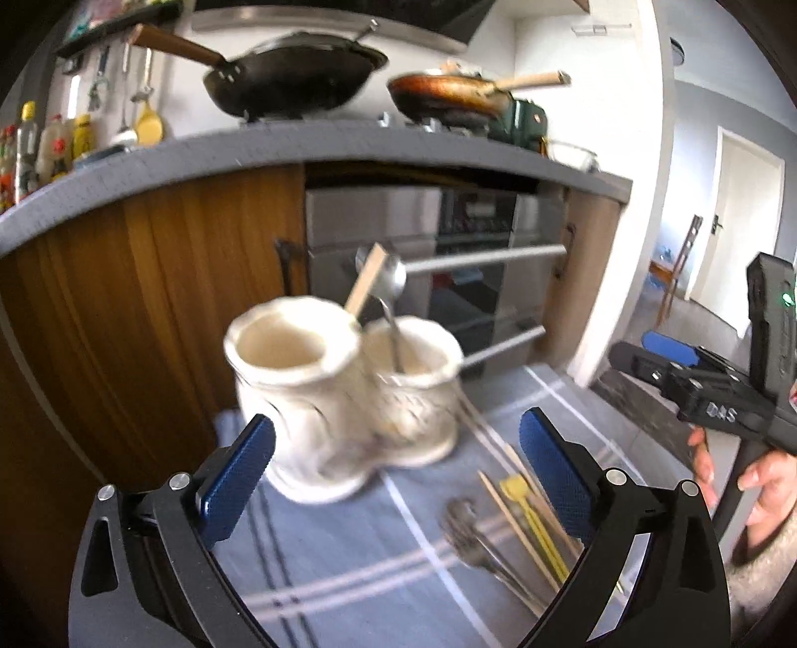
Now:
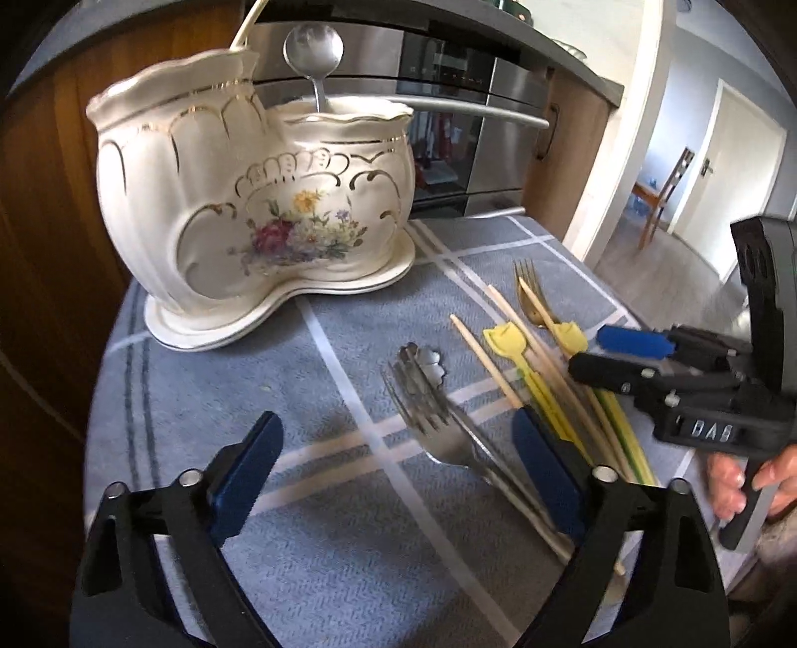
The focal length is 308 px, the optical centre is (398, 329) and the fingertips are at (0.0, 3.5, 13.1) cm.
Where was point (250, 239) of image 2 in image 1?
[357, 448]
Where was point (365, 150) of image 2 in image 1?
[431, 395]
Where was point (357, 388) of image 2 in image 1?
[420, 525]
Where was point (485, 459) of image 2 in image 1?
[496, 564]
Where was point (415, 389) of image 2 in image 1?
[455, 526]
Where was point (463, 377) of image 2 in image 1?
[484, 514]
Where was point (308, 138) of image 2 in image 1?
[395, 389]
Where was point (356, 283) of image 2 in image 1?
[418, 459]
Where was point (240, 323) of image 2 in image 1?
[343, 487]
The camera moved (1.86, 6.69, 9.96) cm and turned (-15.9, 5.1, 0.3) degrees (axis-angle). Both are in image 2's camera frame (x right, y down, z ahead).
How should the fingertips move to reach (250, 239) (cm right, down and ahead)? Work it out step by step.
Match in image 1: (357, 448)
Lens distortion: too large to triangulate
Depth ≈ 12.1 cm
Right of the camera ≈ -6.6 cm
Down from the camera ≈ -4.0 cm
From the fingertips = (right, down, depth) - fingertips = (-6.6, -4.0, 12.1) - (0.0, 3.5, 13.1) = (-6.6, -7.5, -1.0) cm
Would closing now pinch that exact spot? no
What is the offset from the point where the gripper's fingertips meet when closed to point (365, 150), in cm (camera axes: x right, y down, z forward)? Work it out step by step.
Match in image 1: (431, 395)
Lens distortion: too large to triangulate
Depth ≈ 12.2 cm
Right of the camera ≈ -1.5 cm
Down from the camera ≈ -8.1 cm
From the fingertips = (right, down, depth) - fingertips = (-1.5, -8.1, 12.2) - (0.0, 3.5, 13.1) = (-1.5, -11.6, -0.9) cm
Would closing now pinch that exact spot? no
